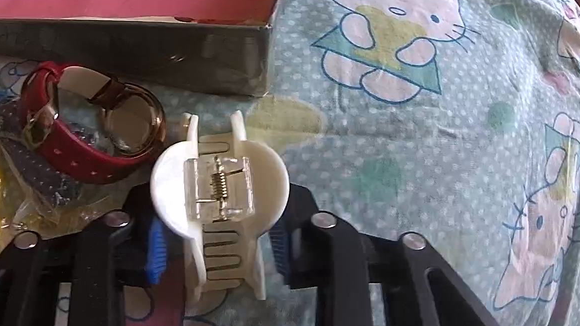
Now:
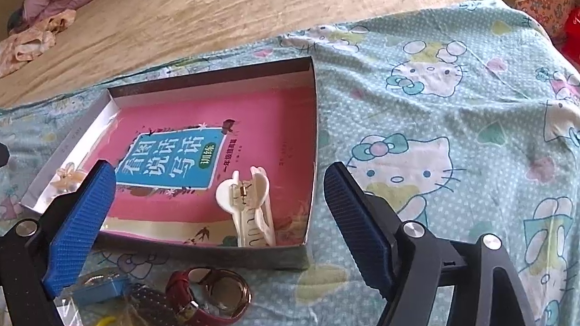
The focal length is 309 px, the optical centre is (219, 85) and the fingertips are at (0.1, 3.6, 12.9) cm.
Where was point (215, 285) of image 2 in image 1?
[116, 109]
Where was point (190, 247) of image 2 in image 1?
[80, 29]
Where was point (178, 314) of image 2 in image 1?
[26, 131]
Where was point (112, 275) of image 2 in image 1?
out of view
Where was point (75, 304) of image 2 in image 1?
out of view
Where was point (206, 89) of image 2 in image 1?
out of view
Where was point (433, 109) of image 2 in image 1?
out of view
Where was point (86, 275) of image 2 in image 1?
out of view
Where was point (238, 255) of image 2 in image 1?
[156, 63]
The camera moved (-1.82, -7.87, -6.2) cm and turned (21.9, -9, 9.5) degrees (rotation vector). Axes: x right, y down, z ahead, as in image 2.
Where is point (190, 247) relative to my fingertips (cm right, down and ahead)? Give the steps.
Same point in image 1: (80, 29)
Lens distortion: too large to triangulate
Depth by eye ≈ 18.6 cm
Right of the camera ≈ -1.9 cm
Down from the camera ≈ 10.8 cm
Offset = (right, down, depth) − fingertips = (-1.9, 10.8, 18.6) − (0.1, 3.6, 12.9) = (-2.0, 7.2, 5.7) cm
Is that point where the fingertips would close? no
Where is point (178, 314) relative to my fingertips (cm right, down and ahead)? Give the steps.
Same point in image 1: (26, 131)
Lens distortion: too large to triangulate
Depth by eye ≈ 13.7 cm
Right of the camera ≈ -2.3 cm
Down from the camera ≈ 12.9 cm
Offset = (right, down, depth) − fingertips = (-2.3, 12.9, 13.7) − (0.1, 3.6, 12.9) = (-2.4, 9.3, 0.8) cm
Is that point where the fingertips would close? no
